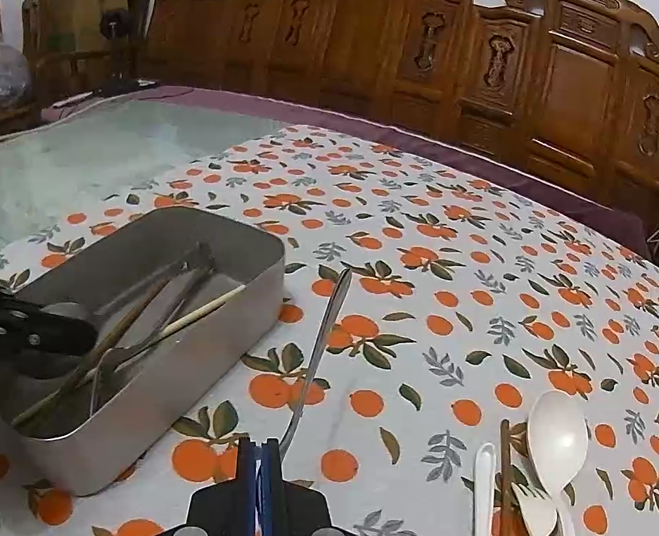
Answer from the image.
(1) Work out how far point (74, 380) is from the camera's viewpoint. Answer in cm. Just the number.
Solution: 23.0
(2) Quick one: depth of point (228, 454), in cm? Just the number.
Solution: 21.2
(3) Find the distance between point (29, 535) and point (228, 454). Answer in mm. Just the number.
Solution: 119
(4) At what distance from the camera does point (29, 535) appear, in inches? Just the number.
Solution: 5.7
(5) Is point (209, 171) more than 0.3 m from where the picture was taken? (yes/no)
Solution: Yes.
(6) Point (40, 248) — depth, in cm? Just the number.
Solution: 36.2
